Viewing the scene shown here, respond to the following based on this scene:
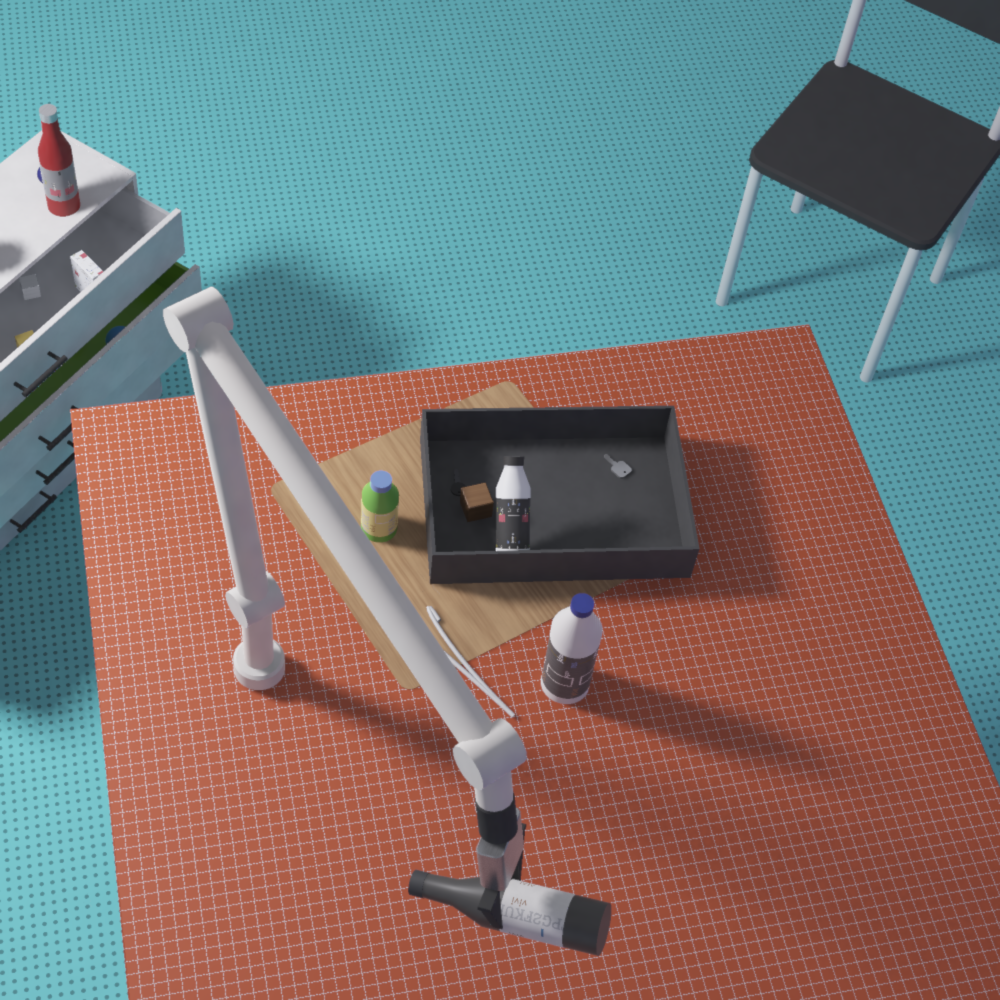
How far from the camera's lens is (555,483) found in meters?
2.637

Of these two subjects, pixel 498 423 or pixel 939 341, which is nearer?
pixel 498 423

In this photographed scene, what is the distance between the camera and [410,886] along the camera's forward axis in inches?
79.92

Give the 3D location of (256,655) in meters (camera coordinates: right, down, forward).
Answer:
(-0.325, 0.207, 2.349)

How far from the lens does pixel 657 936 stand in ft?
7.350

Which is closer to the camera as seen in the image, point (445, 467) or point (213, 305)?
point (213, 305)

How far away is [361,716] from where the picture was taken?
2.389 m

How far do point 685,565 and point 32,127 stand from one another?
2.444m

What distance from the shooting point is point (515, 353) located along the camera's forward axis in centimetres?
397.7

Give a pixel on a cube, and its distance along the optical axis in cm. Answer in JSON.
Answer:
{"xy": [476, 502], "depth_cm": 255.9}

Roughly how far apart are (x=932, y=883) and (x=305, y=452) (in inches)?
41.08

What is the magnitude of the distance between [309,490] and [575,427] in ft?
2.818

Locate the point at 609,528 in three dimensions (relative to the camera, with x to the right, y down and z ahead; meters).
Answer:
(0.161, 0.042, 2.598)

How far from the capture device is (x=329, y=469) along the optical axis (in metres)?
2.623

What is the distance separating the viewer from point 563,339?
4.013 meters

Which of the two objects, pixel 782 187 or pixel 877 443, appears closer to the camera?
pixel 877 443

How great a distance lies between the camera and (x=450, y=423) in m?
2.634

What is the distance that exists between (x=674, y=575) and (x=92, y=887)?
4.271 ft
